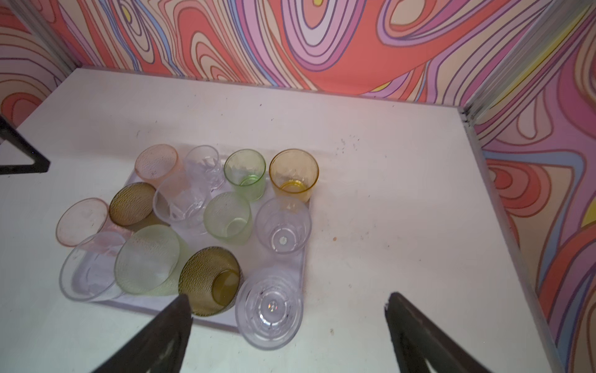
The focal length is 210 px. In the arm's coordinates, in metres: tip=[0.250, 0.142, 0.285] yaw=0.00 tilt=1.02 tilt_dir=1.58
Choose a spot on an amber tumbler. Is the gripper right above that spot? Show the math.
Amber tumbler: at (292, 167)
Where the gripper would land: (286, 317)
Error right in the picture ≈ 0.013 m
Error up in the picture ≈ 0.233 m
Picture right, in the arm's axes = (cos(yaw), sin(yaw)) = (cos(0.00), sin(0.00)) = (1.000, 0.000)
Picture up, in the arm's axes = (-sin(yaw), cos(yaw)) = (0.000, 1.000)
Move = error right × picture right + error up × picture up = 0.013 × (1.000, 0.000) + 0.233 × (0.000, 1.000) = (0.013, 0.233) m
Target = tip + move = (0.250, 0.142) + (0.013, 0.233) = (0.263, 0.375) m
Distance to move = √(0.013² + 0.233²) = 0.233 m
Lined up (within 0.02 m)? 0.233 ≥ 0.02, so no
